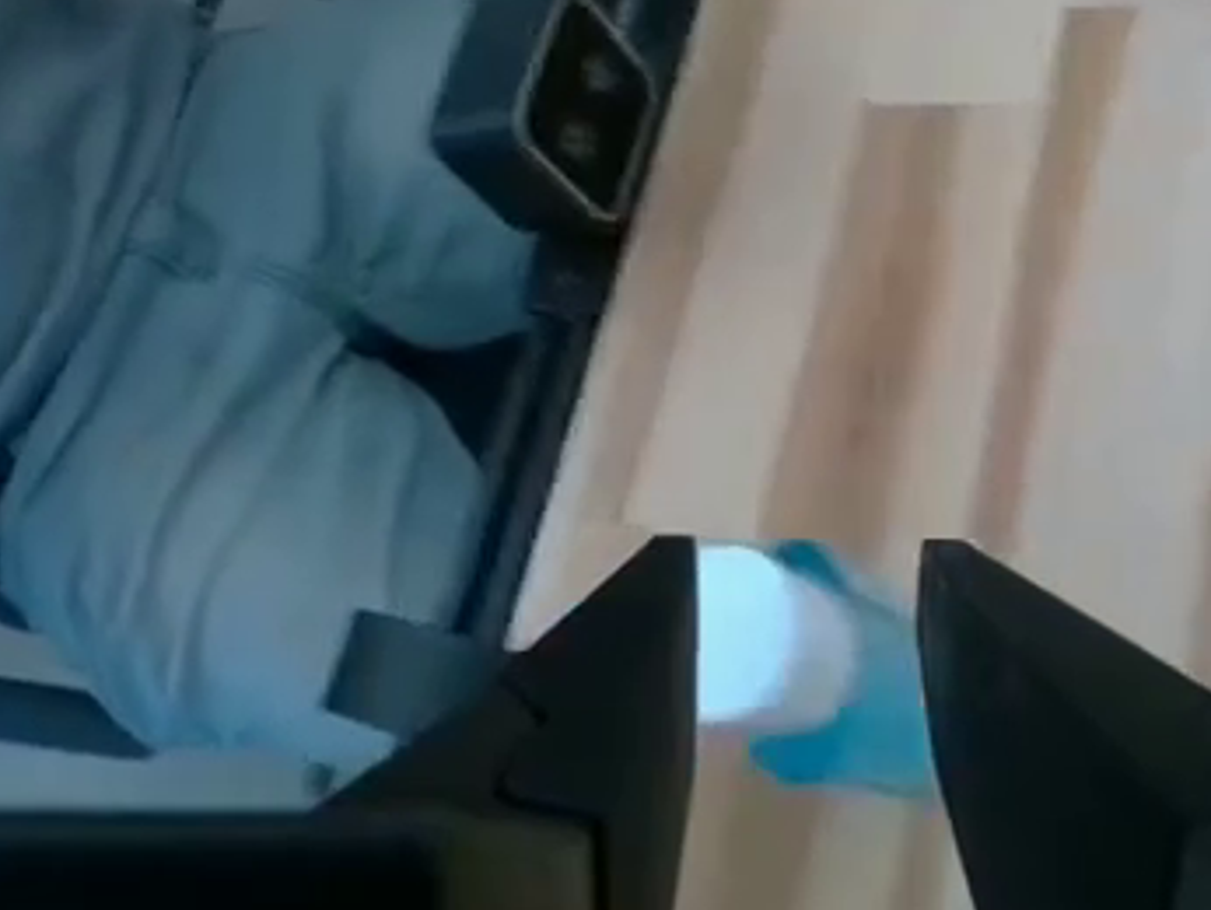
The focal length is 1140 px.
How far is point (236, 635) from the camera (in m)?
0.54
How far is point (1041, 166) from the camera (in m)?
0.25
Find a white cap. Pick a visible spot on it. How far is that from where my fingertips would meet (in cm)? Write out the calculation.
Where the fingertips would meet: pixel (811, 580), depth ≈ 10.9 cm
White cap: pixel (775, 624), depth ≈ 14.3 cm
Ahead = object depth - fingertip depth = 14.3 - 10.9 = 3.4 cm
Right of the fingertips ≈ -0.1 cm
Down from the fingertips ≈ 1.1 cm
Total distance = √(ahead² + right² + down²) = √(3.4² + (-0.1)² + 1.1²) = 3.6 cm
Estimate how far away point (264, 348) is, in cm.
58.3
